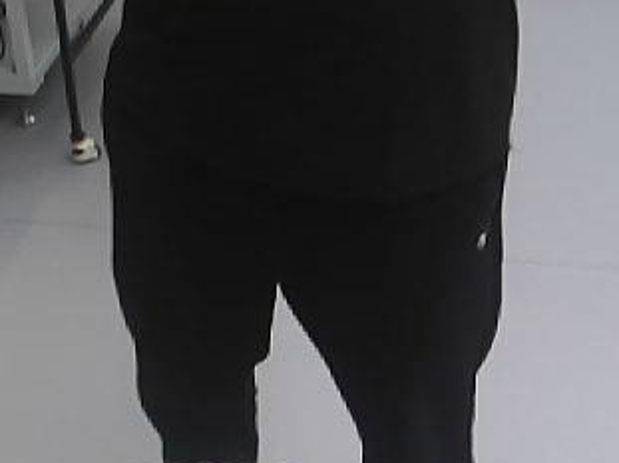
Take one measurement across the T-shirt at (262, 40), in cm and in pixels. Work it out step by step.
Physical span ≈ 32.6 cm
Endpoints: (118, 40), (516, 40)
Apparent span = 516 − 118 = 398 px
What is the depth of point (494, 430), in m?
1.719
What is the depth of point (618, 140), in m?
2.496
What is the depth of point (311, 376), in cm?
182.0
